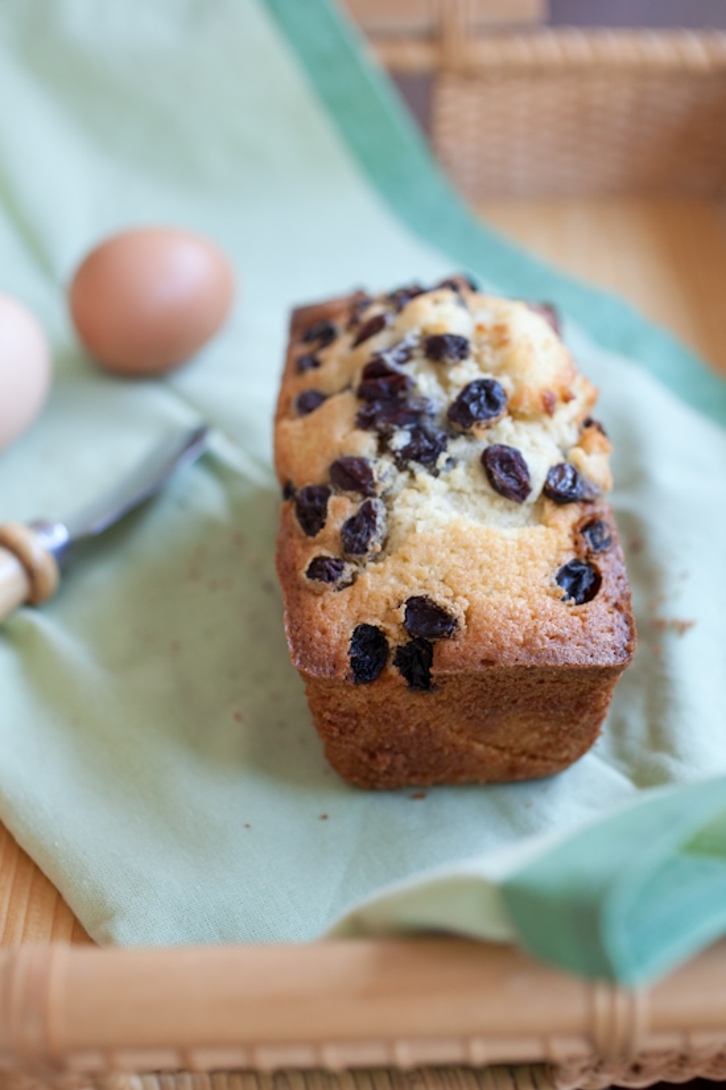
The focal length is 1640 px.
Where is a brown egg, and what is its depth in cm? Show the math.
Location: (149, 299)
Edges: (78, 333), (229, 263)
Size in the image = sqrt((229 - 78)**2 + (333 - 263)**2) = 166 px
True size ~ 5.3 cm
Depth = focal length * true size / size in the image = 1640 * 5.3 / 166 = 52.4 cm
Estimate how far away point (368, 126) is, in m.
0.606
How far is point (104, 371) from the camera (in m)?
0.546
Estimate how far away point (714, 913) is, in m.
0.327
